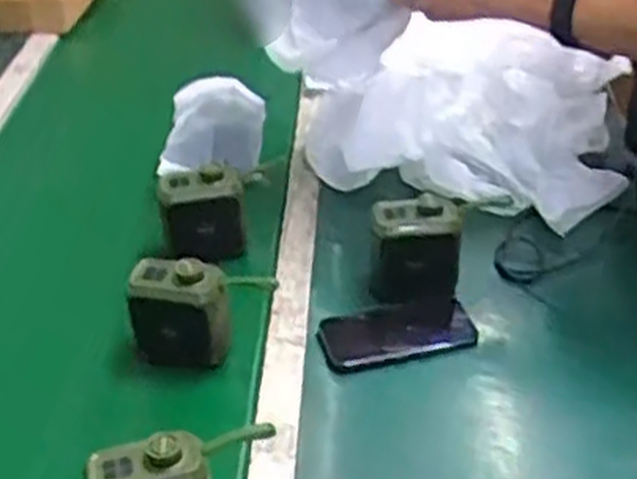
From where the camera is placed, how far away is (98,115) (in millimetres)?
1431

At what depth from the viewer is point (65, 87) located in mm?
1476

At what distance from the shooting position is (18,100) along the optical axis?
4.582ft

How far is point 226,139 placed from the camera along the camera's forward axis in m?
1.171

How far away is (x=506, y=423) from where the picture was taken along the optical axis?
819mm

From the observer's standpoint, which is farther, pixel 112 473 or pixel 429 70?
pixel 429 70

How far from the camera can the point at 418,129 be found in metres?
1.133

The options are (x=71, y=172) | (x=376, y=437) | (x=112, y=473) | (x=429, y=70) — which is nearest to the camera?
(x=112, y=473)

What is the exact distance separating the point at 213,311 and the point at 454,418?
23.9 centimetres

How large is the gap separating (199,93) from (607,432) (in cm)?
61.0

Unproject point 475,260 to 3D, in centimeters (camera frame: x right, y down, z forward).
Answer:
(16.2, 2.2, 99.1)

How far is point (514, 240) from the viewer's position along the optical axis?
1.025m

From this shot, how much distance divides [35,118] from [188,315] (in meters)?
0.634

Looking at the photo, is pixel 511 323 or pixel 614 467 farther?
pixel 511 323

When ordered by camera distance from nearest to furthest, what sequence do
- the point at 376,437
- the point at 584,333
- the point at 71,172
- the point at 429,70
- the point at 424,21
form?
the point at 376,437 → the point at 584,333 → the point at 424,21 → the point at 429,70 → the point at 71,172

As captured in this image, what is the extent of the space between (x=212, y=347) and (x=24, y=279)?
406 mm

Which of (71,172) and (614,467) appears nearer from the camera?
(614,467)

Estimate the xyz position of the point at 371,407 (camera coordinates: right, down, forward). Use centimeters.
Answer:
(4.7, 15.0, 85.7)

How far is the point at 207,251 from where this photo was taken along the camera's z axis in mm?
1067

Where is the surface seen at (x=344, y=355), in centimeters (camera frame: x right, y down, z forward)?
(2.5, 11.0, 91.5)

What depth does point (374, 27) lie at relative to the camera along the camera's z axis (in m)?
1.165

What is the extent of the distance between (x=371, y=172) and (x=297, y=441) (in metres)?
0.387

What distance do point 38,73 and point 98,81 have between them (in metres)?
0.088
